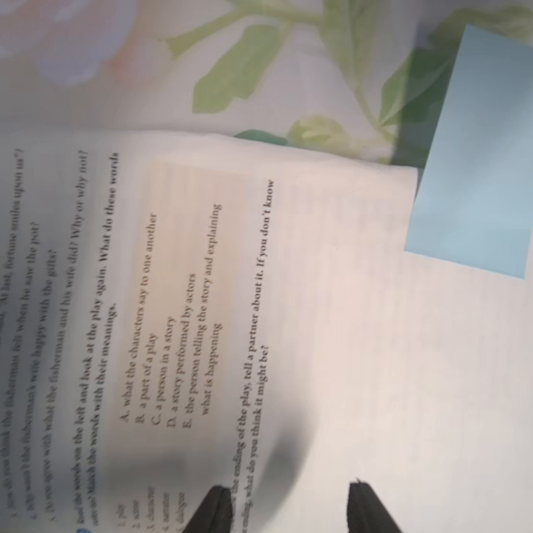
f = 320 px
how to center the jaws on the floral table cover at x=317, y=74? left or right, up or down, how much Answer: 0.4 inches to the right; 4.1 inches up.
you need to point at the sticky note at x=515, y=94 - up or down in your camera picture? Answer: Up.
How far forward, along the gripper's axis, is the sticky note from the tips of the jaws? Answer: 2.9 inches.
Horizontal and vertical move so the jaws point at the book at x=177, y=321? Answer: 1.8 inches to the left; 0.9 inches up.
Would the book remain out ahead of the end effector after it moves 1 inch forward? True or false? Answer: True.
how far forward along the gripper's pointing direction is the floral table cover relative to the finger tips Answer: 3.8 inches.
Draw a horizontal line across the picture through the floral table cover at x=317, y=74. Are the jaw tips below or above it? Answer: Below.
